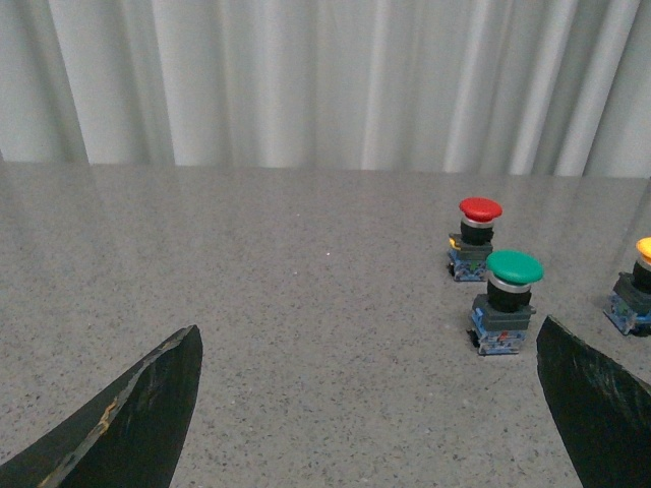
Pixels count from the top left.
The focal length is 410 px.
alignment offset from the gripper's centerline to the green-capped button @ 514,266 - right by 120 millimeters, down by 82 millimeters
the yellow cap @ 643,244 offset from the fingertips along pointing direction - 191 millimeters
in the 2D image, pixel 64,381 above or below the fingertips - below
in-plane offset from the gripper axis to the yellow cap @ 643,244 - right by 235 millimeters, down by 84 millimeters
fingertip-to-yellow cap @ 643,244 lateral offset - right by 235 millimeters
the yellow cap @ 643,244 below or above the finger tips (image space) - above
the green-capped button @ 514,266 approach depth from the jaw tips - 156 millimeters
